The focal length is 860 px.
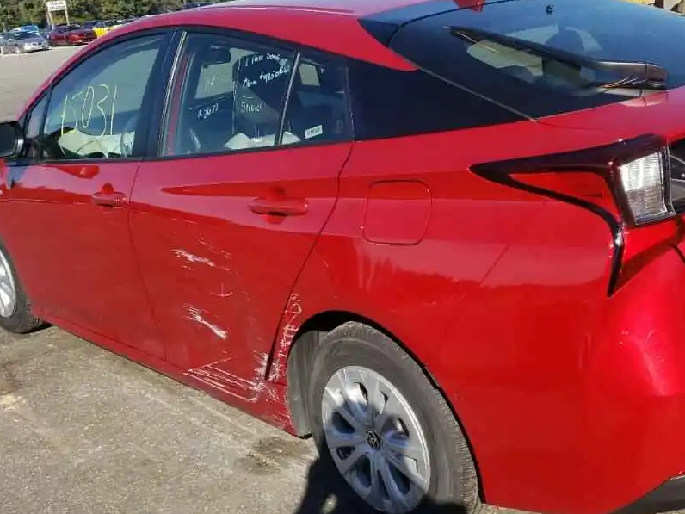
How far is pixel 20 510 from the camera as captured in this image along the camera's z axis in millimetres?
3214

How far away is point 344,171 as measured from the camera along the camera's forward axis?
8.51 ft

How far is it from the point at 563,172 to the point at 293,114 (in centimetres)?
113

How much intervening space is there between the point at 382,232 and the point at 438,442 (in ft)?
2.06

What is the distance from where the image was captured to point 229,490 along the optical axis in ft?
10.4

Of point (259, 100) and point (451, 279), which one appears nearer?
point (451, 279)

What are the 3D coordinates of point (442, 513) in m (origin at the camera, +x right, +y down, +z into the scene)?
(0.30, 0.76, 2.56)

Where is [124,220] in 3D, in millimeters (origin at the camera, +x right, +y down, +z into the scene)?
(-867, -145, 3492)

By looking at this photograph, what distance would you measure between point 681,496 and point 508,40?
4.83 feet

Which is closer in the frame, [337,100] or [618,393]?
[618,393]

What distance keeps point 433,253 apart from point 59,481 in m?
1.91

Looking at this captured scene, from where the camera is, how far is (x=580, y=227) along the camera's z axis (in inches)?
80.3

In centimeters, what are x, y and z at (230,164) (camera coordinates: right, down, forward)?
(-39, -32, 303)

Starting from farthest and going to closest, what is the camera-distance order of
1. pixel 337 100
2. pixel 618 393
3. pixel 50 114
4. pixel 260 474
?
pixel 50 114
pixel 260 474
pixel 337 100
pixel 618 393

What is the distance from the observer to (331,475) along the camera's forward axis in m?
3.11

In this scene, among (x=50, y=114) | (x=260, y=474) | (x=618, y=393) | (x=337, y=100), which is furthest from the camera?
(x=50, y=114)

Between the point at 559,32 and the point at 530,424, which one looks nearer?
the point at 530,424

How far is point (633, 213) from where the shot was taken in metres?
1.99

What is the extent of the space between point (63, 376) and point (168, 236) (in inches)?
57.7

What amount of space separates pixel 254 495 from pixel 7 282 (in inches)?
92.0

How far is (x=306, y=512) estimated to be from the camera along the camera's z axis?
298cm

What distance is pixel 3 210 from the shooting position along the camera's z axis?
449 cm

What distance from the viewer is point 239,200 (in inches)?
116
